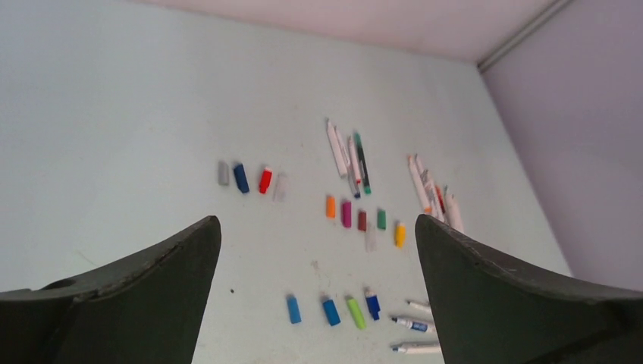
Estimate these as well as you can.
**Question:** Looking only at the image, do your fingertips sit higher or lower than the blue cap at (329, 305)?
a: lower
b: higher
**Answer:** b

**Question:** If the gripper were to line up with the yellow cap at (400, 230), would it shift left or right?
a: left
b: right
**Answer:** b

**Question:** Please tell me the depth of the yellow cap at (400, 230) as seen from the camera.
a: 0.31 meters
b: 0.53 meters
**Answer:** b

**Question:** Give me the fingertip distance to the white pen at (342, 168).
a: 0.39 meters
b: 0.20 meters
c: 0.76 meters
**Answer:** a

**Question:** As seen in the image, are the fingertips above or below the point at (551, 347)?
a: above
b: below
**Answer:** a

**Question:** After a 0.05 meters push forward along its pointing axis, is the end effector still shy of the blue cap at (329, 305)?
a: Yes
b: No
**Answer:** a

